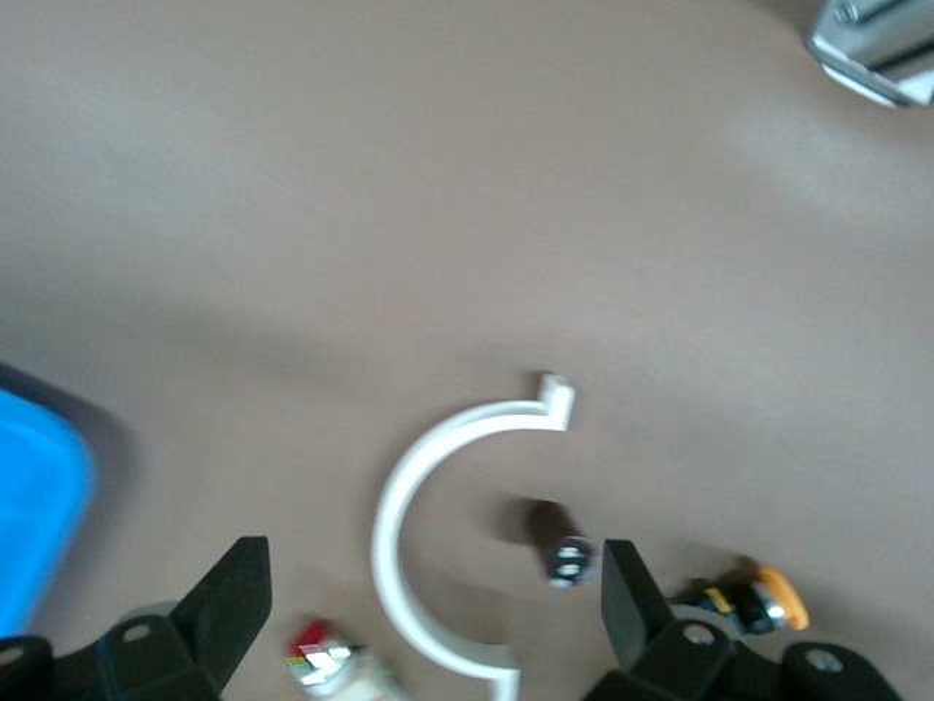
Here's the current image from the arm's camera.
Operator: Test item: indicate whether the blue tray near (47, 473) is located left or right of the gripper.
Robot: left
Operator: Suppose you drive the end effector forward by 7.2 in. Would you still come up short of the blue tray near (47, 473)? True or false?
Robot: false
